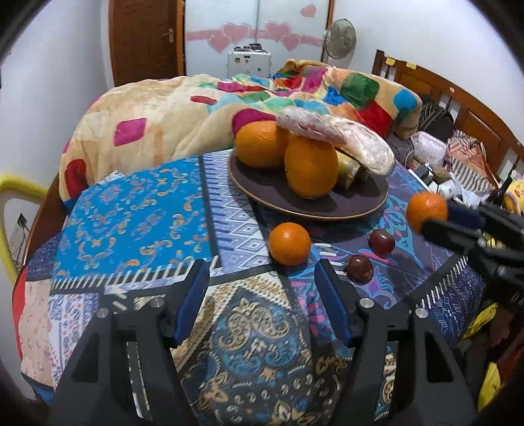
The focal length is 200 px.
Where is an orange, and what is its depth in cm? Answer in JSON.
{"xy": [288, 242], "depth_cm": 14.3}
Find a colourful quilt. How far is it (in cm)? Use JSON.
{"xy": [148, 123], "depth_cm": 40.4}
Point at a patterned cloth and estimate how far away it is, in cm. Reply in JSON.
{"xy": [262, 357], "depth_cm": 10.6}
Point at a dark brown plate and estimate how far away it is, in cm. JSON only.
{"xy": [264, 185], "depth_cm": 21.7}
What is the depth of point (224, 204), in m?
0.203
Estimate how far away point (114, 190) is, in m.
0.211
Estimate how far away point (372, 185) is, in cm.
21.6
